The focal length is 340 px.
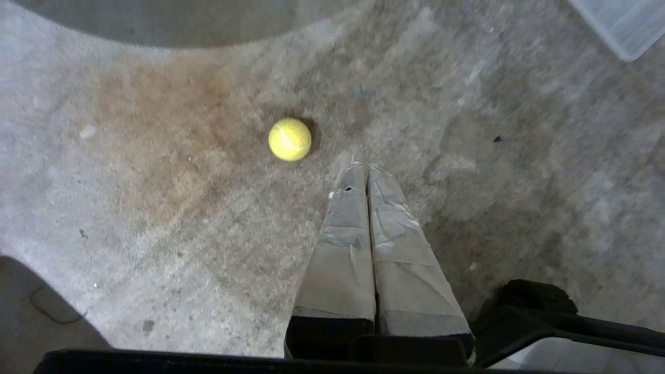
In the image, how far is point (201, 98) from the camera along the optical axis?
1.826 ft

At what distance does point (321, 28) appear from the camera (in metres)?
0.553

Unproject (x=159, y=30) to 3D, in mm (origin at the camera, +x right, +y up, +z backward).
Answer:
(-286, 267, -549)

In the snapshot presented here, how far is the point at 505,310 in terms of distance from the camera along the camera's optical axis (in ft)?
1.301

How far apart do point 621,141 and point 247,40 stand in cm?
66.0

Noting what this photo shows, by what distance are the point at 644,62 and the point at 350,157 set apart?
526mm

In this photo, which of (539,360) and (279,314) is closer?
(539,360)

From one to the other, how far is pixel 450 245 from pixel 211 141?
1.459ft

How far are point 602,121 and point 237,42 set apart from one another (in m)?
0.634

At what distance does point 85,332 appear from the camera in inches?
22.75

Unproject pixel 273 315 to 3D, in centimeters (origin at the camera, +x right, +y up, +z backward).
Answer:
(-10.5, -21.4, -58.2)

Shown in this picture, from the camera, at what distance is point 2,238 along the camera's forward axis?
0.565 meters

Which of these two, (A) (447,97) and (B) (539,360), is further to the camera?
(A) (447,97)

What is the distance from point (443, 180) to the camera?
57.2cm

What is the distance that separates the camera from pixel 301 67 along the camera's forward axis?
556mm

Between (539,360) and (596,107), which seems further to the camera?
(596,107)

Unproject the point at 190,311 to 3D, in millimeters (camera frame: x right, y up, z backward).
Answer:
(-247, -207, -579)

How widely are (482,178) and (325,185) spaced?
0.882 ft

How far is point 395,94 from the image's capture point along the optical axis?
0.561m

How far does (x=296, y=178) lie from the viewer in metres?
0.567

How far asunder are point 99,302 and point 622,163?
93.7 centimetres
